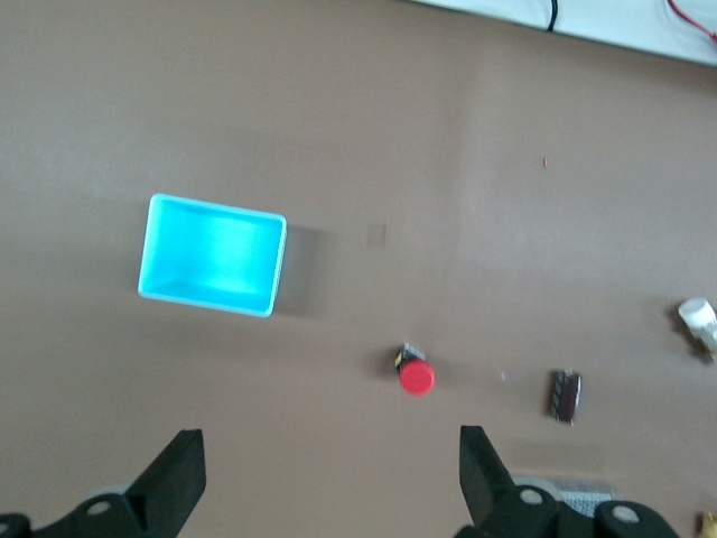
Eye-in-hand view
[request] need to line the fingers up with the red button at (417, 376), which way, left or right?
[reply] Right
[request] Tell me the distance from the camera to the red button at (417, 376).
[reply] ~18.9 in
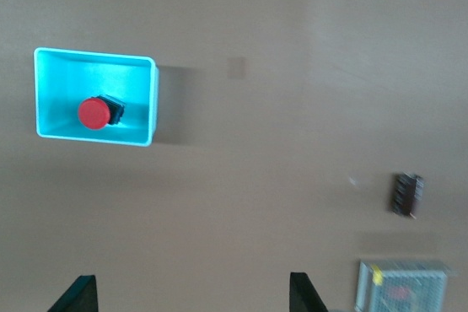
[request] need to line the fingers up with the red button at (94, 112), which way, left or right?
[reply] Left
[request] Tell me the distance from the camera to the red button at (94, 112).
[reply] ~15.5 in
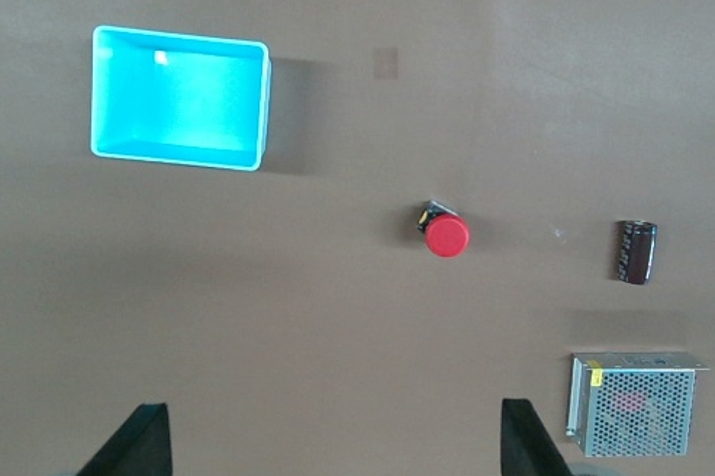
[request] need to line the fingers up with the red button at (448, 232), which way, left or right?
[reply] Right
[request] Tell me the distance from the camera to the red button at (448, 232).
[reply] ~19.7 in
